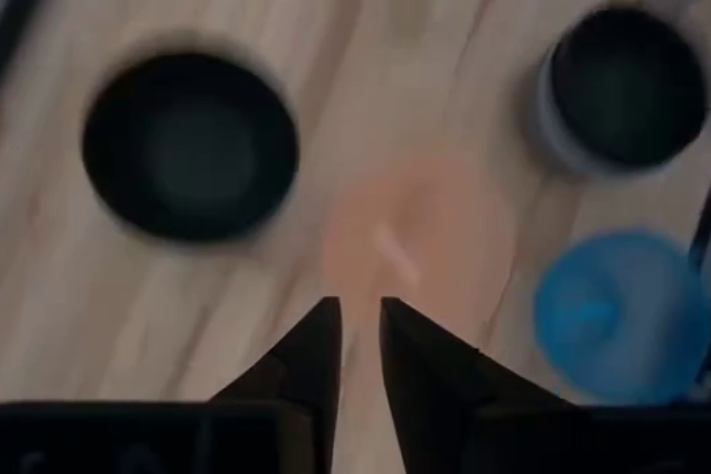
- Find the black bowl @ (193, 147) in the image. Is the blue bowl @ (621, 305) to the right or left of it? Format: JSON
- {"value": "right"}
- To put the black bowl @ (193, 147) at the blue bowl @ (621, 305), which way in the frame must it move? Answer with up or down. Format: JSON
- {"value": "down"}
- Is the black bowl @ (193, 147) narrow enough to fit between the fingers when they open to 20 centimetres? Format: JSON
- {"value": true}
